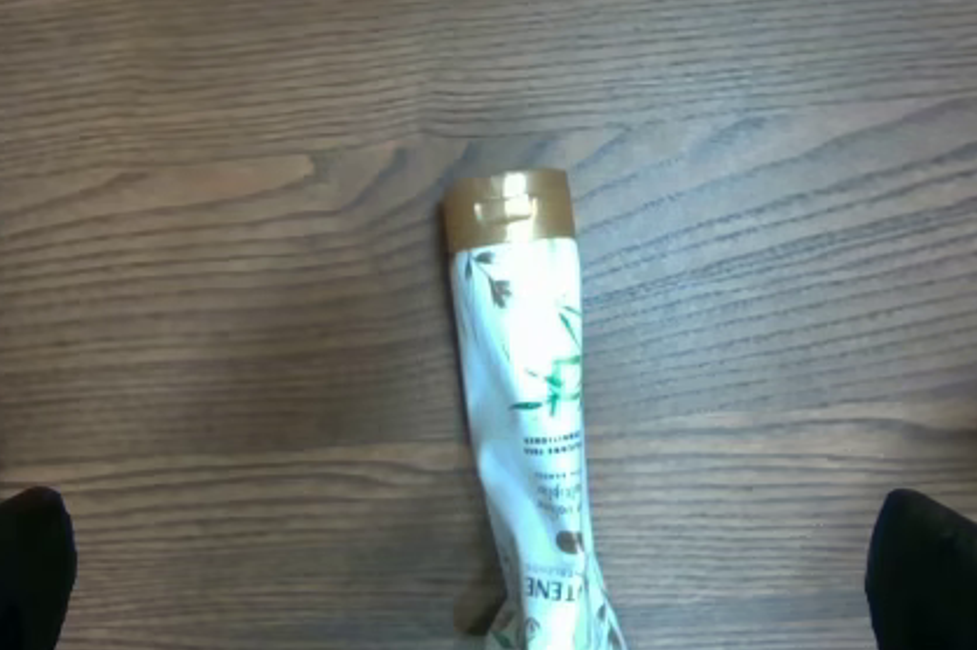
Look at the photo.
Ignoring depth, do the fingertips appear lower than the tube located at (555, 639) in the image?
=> no
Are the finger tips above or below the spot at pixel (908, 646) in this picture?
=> above
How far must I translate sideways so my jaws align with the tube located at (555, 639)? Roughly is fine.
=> right 3 centimetres
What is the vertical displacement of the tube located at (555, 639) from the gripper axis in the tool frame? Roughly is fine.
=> down 15 centimetres
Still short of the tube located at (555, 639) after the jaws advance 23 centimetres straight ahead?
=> no
